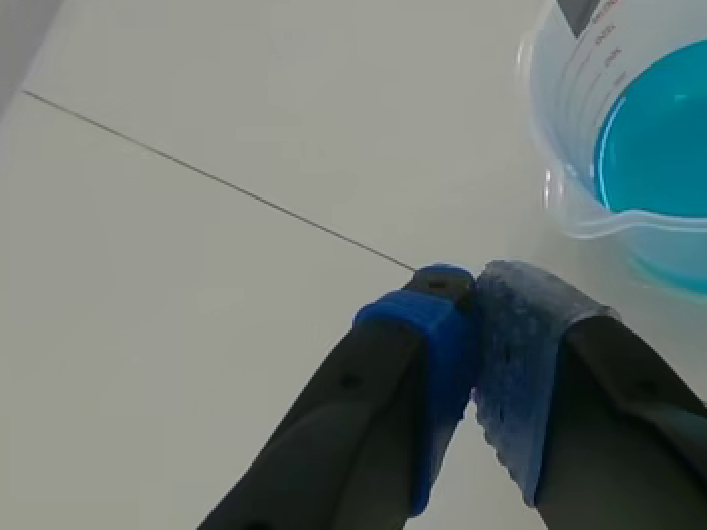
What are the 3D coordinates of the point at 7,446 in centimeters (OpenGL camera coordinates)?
(-16.2, -8.5, -37.9)

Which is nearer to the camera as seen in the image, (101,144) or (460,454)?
(460,454)

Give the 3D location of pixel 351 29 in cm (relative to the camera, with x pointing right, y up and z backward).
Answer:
(-0.1, 10.4, -35.0)

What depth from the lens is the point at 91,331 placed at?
37.2cm

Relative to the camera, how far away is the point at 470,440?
27.0 centimetres

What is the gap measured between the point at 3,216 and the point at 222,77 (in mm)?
147

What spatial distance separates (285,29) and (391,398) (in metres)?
0.307

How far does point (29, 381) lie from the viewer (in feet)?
1.257

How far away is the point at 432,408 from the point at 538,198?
190 millimetres

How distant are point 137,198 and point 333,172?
0.107 metres

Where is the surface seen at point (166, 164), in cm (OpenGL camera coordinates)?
(-8.8, 4.7, -37.9)

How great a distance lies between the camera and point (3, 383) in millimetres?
392

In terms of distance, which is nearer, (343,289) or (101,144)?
(343,289)

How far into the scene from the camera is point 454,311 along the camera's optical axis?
0.364 ft

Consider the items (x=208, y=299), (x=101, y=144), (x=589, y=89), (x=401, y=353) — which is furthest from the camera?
(x=101, y=144)

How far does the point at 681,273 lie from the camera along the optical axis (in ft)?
0.721

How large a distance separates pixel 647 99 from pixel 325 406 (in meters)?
0.207

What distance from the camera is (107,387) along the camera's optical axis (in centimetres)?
35.8

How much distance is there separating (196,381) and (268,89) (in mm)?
134

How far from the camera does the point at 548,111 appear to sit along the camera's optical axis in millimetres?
215

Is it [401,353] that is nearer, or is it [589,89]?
[401,353]

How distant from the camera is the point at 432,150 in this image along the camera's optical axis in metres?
0.312

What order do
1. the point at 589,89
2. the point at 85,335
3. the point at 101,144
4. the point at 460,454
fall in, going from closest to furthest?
1. the point at 589,89
2. the point at 460,454
3. the point at 85,335
4. the point at 101,144
